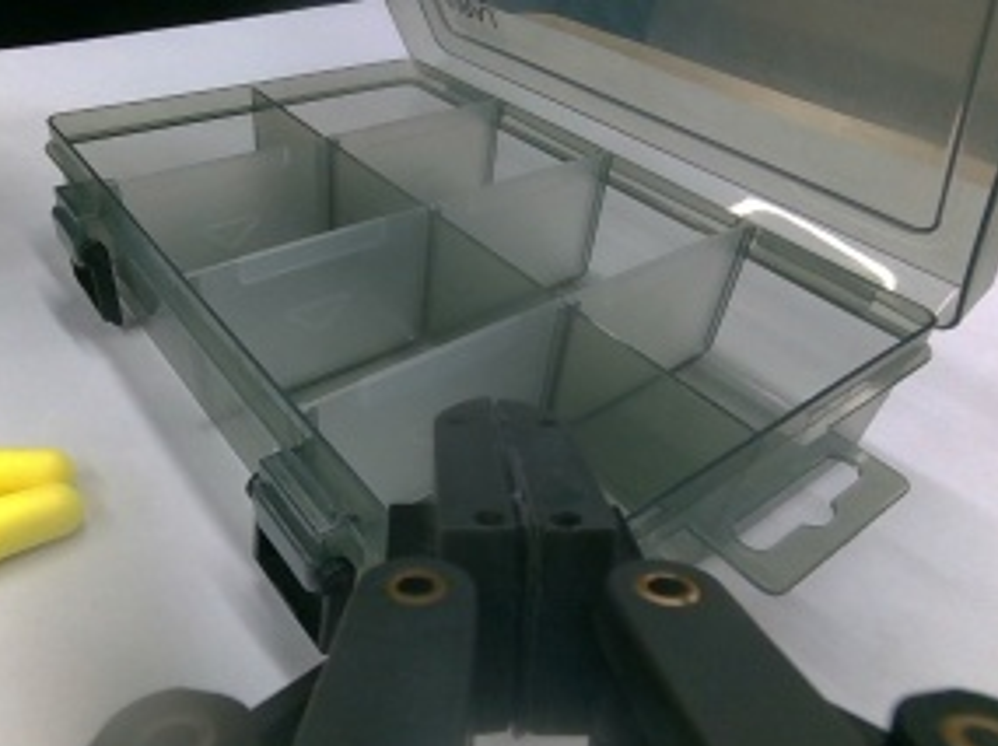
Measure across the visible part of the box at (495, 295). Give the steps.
True size ~ 20.5 cm
Opposite edges: (92, 295), (978, 295)
Size in the image = 978 - 92 = 886 px
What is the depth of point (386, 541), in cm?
8.8
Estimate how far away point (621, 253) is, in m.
0.223
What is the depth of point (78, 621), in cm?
14.1
